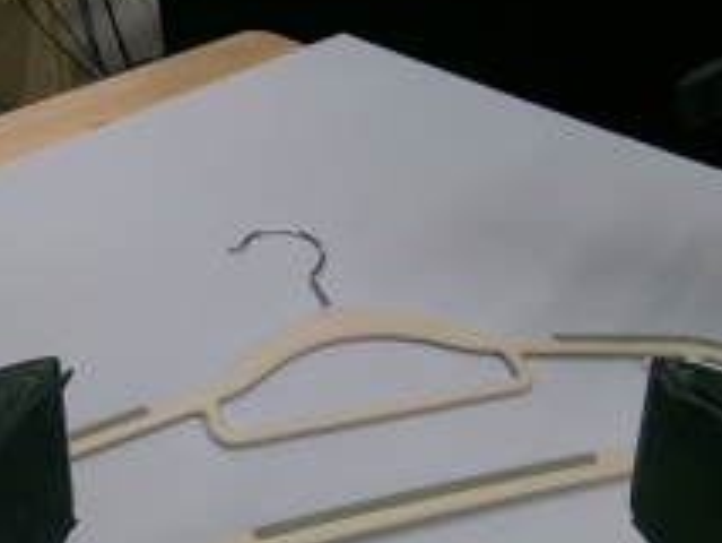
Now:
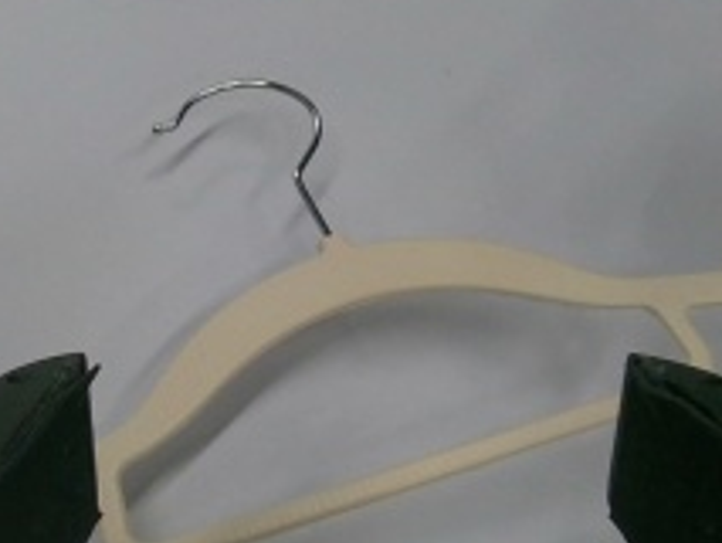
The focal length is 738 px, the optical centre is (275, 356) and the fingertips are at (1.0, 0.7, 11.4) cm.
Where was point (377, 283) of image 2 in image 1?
[356, 322]
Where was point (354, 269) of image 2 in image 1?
[342, 315]
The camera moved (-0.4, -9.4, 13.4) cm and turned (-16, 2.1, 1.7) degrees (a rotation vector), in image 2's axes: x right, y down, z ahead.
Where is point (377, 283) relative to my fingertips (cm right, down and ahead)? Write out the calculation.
Same point in image 1: (356, 322)
Lens distortion: small
Without the rotation = (356, 322) rotated by (16, -2.1, -1.7) degrees = (328, 105)
Parallax in y = 105 - 283 = -178 px
Pixels from centre = 105 - 356 = -251 px
Depth = (focal length · move down - pixels from centre · move ahead) / parallax = (738 · (-9.4) - (-251) · 13.4) / (-178) = (-6937.2 - (-3363.4)) / (-178) = -3573.8 / (-178) = 20.1 cm
Right of the camera = (x - centre x) · depth / focal length = (377 - 275) · 20.1 / 738 = 2.8 cm
Down from the camera = (y - centre y) · depth / focal length = (283 - 356) · 20.1 / 738 = -2.0 cm
Offset = (right, down, depth) - fingertips = (2.8, -2.0, 20.1) - (1.0, 0.7, 11.4) = (1.8, -2.7, 8.7) cm
Between the fingers? no
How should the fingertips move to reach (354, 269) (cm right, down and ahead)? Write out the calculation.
Same point in image 1: (342, 315)
Lens distortion: small
Without the rotation = (342, 315) rotated by (16, -2.1, -1.7) degrees = (313, 98)
Parallax in y = 98 - 269 = -171 px
Pixels from centre = 98 - 356 = -258 px
Depth = (focal length · move down - pixels from centre · move ahead) / parallax = (738 · (-9.4) - (-258) · 13.4) / (-171) = (-6937.2 - (-3457.2)) / (-171) = -3480 / (-171) = 20.4 cm
Right of the camera = (x - centre x) · depth / focal length = (354 - 275) · 20.4 / 738 = 2.2 cm
Down from the camera = (y - centre y) · depth / focal length = (269 - 356) · 20.4 / 738 = -2.4 cm
Offset = (right, down, depth) - fingertips = (2.2, -2.4, 20.4) - (1.0, 0.7, 11.4) = (1.2, -3.1, 9.0) cm
Between the fingers? no
